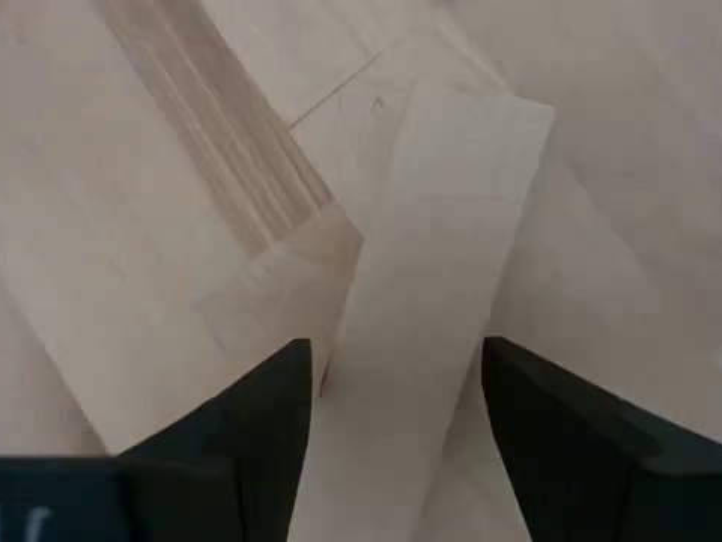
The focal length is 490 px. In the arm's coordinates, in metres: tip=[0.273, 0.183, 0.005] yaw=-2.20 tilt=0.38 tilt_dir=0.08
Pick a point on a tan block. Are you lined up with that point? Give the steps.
Tan block: at (429, 303)
Going straight down, the gripper lands at: (397, 352)
Error right in the image ~ 0.007 m
Error up in the image ~ 0.011 m
Image right, in the arm's axes = (cos(yaw), sin(yaw)) = (cos(-2.20), sin(-2.20)) = (-0.589, -0.808)
Image up, in the arm's axes = (-sin(yaw), cos(yaw)) = (0.808, -0.589)
Move = error right * image right + error up * image up = 0.007 * (-0.589, -0.808) + 0.011 * (0.808, -0.589) = (0.005, -0.012) m
New position = tip + move = (0.273, 0.183) + (0.005, -0.012) = (0.278, 0.171) m
Length of the move = sqrt(0.005**2 + (-0.012)**2) = 0.013 m
Lined up (within 0.02 m)? 0.013 < 0.02, so yes
